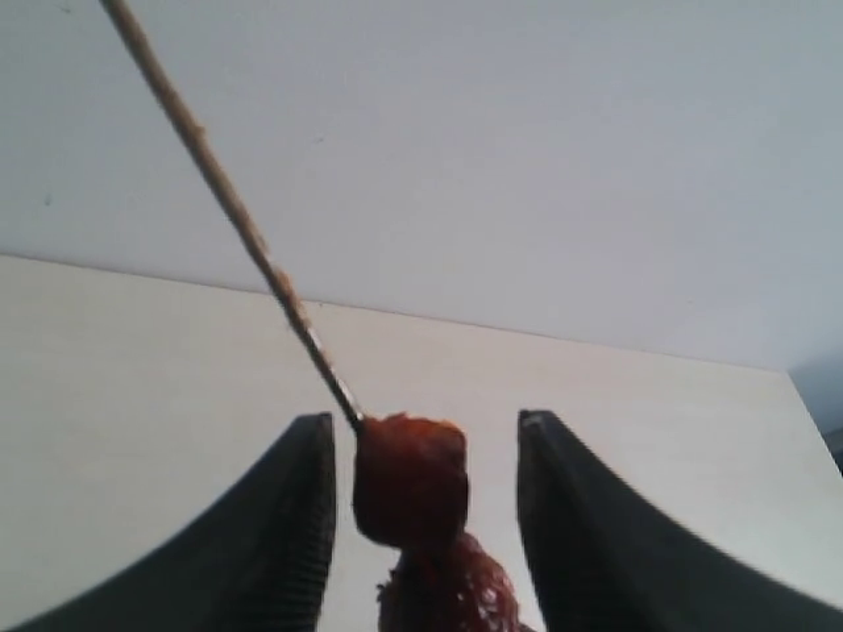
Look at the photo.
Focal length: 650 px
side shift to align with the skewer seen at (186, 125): 95 millimetres to the left
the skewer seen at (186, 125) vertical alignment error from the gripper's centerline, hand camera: 40 millimetres up
